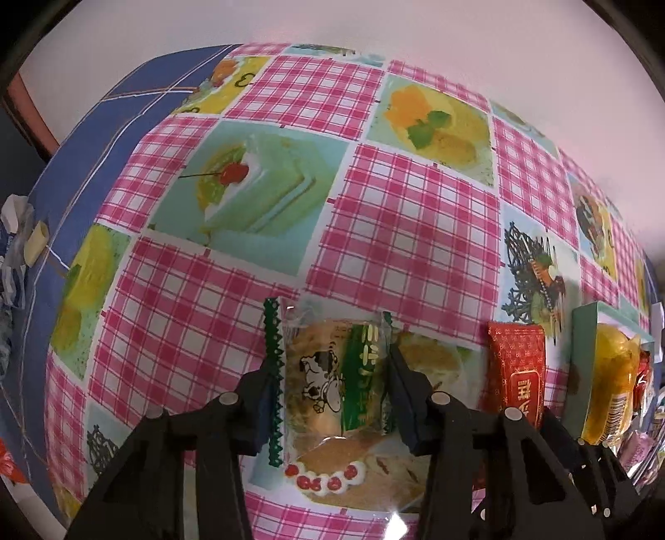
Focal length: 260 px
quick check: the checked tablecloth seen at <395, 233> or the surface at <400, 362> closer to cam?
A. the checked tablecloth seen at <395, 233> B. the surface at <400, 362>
B. the surface at <400, 362>

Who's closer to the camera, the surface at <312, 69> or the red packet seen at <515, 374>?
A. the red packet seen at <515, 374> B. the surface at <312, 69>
A. the red packet seen at <515, 374>

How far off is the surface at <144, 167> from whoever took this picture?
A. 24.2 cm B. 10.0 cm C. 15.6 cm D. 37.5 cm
C. 15.6 cm

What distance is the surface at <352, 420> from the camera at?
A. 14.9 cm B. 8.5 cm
B. 8.5 cm

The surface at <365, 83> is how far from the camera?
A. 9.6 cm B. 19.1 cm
B. 19.1 cm

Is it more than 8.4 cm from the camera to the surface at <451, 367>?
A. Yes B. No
A. Yes

